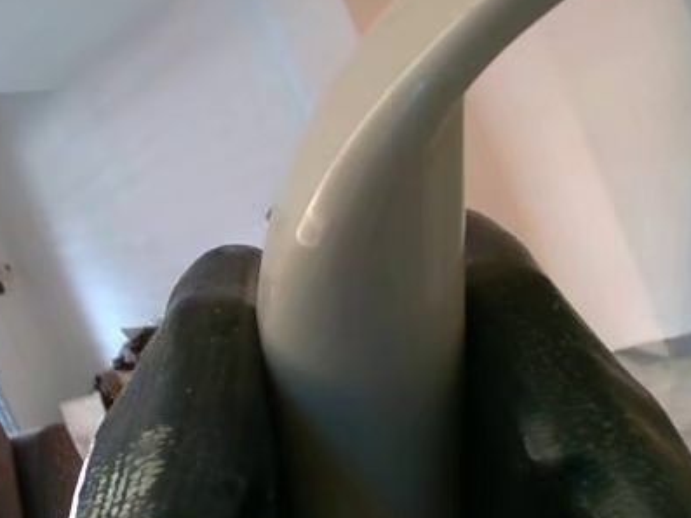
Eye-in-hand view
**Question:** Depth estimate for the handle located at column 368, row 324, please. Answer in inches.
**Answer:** It's roughly 2.5 in from the lens.

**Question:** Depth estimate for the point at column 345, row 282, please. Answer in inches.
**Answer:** It's roughly 2.5 in from the lens.

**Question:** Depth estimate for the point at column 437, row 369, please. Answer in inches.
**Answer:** It's roughly 2.6 in from the lens.

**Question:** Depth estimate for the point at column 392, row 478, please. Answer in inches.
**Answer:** It's roughly 2.7 in from the lens.

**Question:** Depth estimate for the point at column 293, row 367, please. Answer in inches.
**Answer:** It's roughly 2.7 in from the lens.

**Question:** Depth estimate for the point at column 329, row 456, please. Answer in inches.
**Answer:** It's roughly 2.7 in from the lens.

